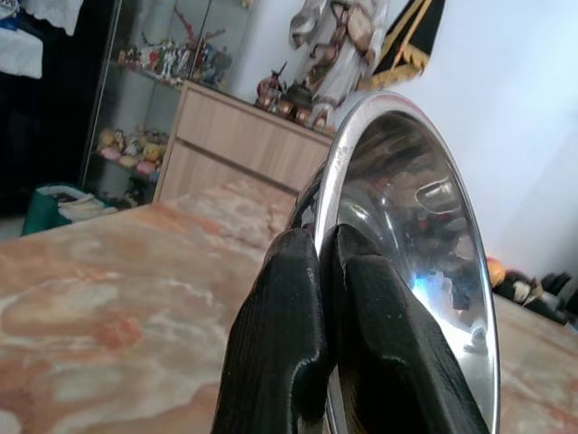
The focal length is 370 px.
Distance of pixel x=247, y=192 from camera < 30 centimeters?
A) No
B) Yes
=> A) No
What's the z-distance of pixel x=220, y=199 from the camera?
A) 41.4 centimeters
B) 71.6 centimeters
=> B) 71.6 centimeters
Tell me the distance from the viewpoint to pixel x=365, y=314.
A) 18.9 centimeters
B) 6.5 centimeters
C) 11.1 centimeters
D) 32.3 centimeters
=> B) 6.5 centimeters
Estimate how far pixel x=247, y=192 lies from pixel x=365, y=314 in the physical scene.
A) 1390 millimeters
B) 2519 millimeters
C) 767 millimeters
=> C) 767 millimeters
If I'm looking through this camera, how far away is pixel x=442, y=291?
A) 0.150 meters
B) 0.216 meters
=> B) 0.216 meters
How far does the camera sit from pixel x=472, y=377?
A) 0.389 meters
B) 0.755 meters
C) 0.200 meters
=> C) 0.200 meters
